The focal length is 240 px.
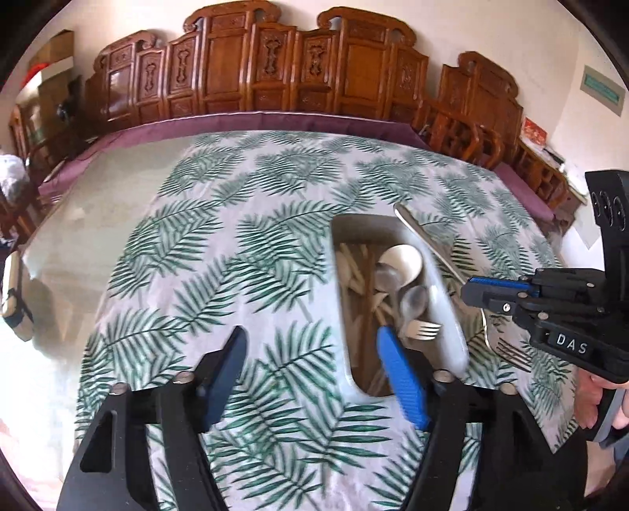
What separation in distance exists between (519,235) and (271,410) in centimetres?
61.4

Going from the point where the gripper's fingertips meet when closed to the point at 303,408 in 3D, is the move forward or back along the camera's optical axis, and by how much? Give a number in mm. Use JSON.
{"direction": "forward", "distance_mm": 67}

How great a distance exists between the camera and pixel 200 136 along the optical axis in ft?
1.725

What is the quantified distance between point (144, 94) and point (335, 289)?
1.523 m

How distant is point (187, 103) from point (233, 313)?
4.233 ft

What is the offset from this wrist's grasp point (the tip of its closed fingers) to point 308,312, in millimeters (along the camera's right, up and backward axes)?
(-7, -14, -131)

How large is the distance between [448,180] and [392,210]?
0.263 meters

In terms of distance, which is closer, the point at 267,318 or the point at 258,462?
the point at 258,462

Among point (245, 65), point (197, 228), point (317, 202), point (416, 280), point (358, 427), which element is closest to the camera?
point (358, 427)

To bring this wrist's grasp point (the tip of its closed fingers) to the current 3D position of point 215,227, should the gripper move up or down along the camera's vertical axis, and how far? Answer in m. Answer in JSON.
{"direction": "up", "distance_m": 0.093}

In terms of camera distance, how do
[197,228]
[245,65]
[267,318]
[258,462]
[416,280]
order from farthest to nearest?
[245,65], [197,228], [416,280], [267,318], [258,462]

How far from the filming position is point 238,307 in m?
0.255

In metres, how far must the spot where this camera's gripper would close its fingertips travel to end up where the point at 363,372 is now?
0.125

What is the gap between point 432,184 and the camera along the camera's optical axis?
18.74 inches

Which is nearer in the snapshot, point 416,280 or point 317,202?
point 416,280

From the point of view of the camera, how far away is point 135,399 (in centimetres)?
6.1

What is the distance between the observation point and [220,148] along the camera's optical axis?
48.2 cm

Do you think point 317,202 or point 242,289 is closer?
point 242,289

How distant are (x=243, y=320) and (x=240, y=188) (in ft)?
0.800

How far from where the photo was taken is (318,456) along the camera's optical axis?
169 millimetres

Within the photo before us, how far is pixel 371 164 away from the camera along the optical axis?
1.603ft

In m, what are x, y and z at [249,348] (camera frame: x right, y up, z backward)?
(-0.066, -0.082, -0.228)

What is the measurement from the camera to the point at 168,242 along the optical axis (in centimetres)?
30.0

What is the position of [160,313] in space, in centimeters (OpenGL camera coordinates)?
(-17.6, -5.2, -23.5)

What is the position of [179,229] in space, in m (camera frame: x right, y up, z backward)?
(-0.198, 0.056, -0.315)

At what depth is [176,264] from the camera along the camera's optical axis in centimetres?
27.9

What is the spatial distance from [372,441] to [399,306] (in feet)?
0.490
